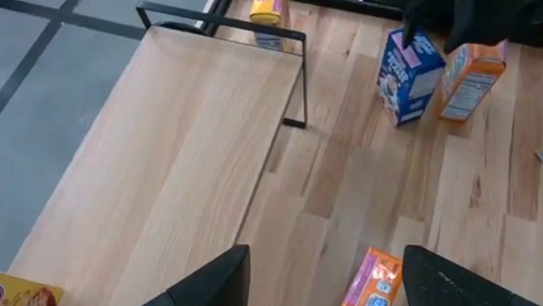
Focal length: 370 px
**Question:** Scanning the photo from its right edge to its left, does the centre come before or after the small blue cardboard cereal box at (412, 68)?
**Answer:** after

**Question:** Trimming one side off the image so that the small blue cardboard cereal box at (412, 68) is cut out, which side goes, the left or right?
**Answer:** right

